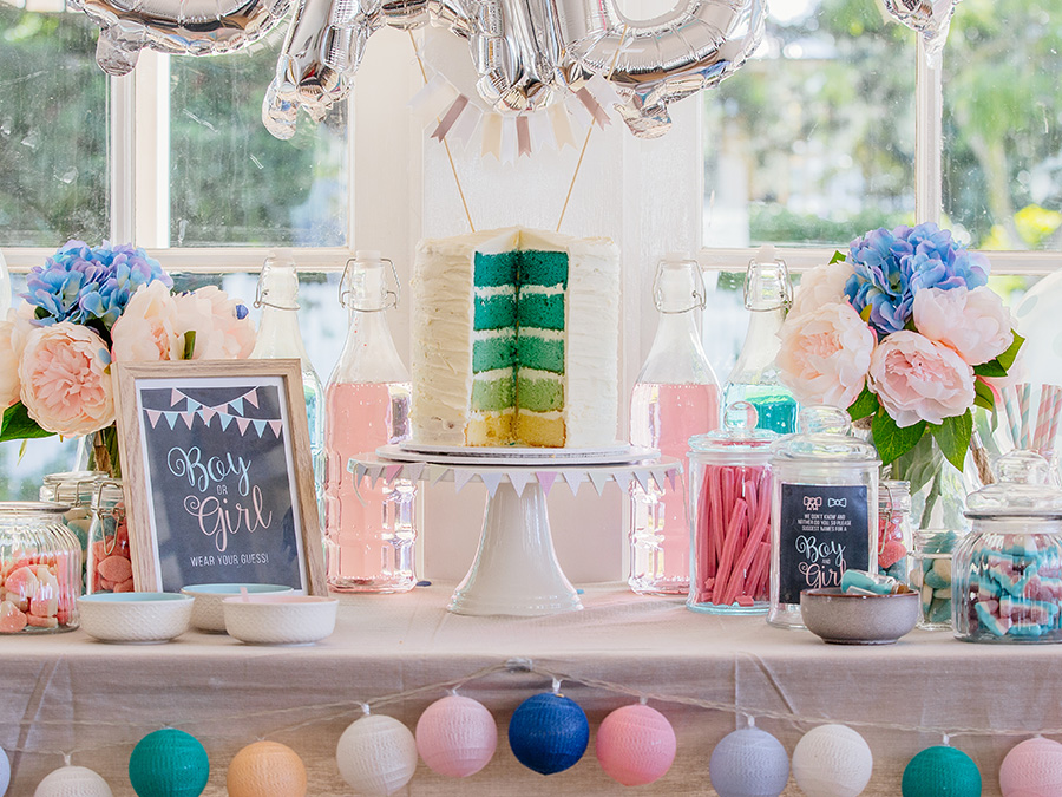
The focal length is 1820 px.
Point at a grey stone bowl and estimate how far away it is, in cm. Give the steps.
Position in the image: (859, 615)
Edges: (800, 612), (917, 618)
Span in pixels = √((917 − 800)² + (618 − 612)²) = 117 px
Actual span ≈ 9.5 cm
Depth = focal length × actual span ÷ span in pixels = 1820 × 9.5 ÷ 117 = 147.8 cm
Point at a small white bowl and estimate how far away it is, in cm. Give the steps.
Position in the image: (135, 616)
Edges: (82, 616), (190, 615)
Span in pixels = √((190 − 82)² + (616 − 615)²) = 108 px
Actual span ≈ 8.8 cm
Depth = focal length × actual span ÷ span in pixels = 1820 × 8.8 ÷ 108 = 148.3 cm
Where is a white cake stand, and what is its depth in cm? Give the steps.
Position in the image: (512, 522)
Edges: (354, 482), (673, 479)
Span in pixels = √((673 − 354)² + (482 − 479)²) = 319 px
Actual span ≈ 29.2 cm
Depth = focal length × actual span ÷ span in pixels = 1820 × 29.2 ÷ 319 = 166.6 cm
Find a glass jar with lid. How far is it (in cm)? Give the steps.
Position in the image: (819, 510)
Edges: (800, 626), (838, 409)
Span in pixels = √((838 − 800)² + (626 − 409)²) = 220 px
Actual span ≈ 19.2 cm
Depth = focal length × actual span ÷ span in pixels = 1820 × 19.2 ÷ 220 = 158.8 cm
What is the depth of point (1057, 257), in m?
2.075
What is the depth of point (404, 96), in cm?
203.1
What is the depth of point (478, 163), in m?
1.972
